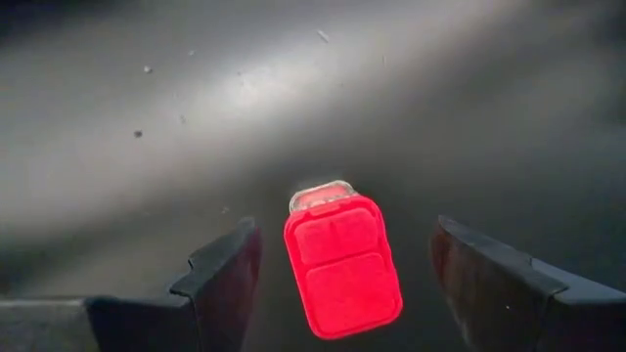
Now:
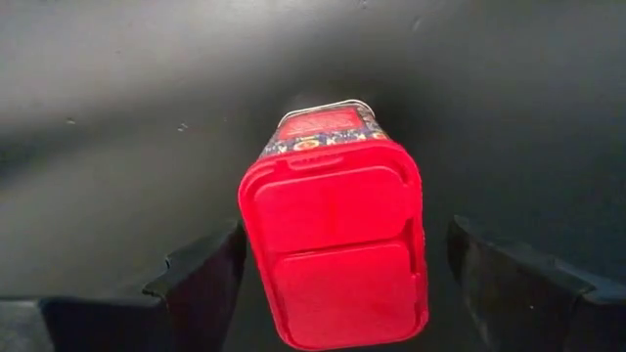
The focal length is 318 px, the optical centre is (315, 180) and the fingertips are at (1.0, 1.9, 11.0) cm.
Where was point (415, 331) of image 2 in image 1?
[395, 315]
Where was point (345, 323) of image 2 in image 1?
[350, 311]
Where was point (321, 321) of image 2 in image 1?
[336, 311]
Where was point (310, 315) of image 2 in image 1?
[328, 308]
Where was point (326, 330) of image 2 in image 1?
[338, 318]
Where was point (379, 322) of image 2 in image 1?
[371, 309]
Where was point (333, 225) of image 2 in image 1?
[338, 244]
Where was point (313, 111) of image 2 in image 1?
[314, 190]
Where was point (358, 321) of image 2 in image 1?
[358, 309]
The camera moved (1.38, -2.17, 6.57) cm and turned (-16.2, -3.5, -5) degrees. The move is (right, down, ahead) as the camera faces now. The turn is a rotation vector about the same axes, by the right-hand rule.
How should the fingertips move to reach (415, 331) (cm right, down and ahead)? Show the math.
Same point in image 1: (395, 315)
Lens distortion: small
Corrected for the turn = (395, 315) rotated by (16.2, 3.5, 5) degrees = (401, 226)
Parallax in y = 226 - 331 = -105 px
Pixels from centre = 226 - 180 = 46 px
Depth = (focal length * move down - pixels from centre * move ahead) / parallax = (318 * (-2.17) - 46 * 6.57) / (-105) = (-690.06 - 302.22) / (-105) = -992.28 / (-105) = 9.5 cm
Right of the camera = (x - centre x) * depth / focal length = (415 - 315) * 9.5 / 318 = 3.0 cm
Down from the camera = (y - centre y) * depth / focal length = (331 - 180) * 9.5 / 318 = 4.5 cm
Offset = (right, down, depth) - fingertips = (3.0, 4.5, 9.5) - (1.0, 1.9, 11.0) = (2.0, 2.6, -1.5) cm
Would the fingertips close on that exact spot? no
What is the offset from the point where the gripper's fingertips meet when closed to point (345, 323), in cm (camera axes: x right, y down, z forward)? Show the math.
Same point in image 1: (350, 311)
Lens distortion: small
Corrected for the turn = (350, 311) rotated by (16.2, 3.5, 5) degrees = (360, 218)
Parallax in y = 218 - 323 = -105 px
Pixels from centre = 218 - 180 = 38 px
Depth = (focal length * move down - pixels from centre * move ahead) / parallax = (318 * (-2.17) - 38 * 6.57) / (-105) = (-690.06 - 249.66) / (-105) = -939.72 / (-105) = 8.9 cm
Right of the camera = (x - centre x) * depth / focal length = (345 - 315) * 8.9 / 318 = 0.8 cm
Down from the camera = (y - centre y) * depth / focal length = (323 - 180) * 8.9 / 318 = 4.0 cm
Offset = (right, down, depth) - fingertips = (0.8, 4.0, 8.9) - (1.0, 1.9, 11.0) = (-0.2, 2.1, -2.1) cm
Would the fingertips close on that exact spot? maybe
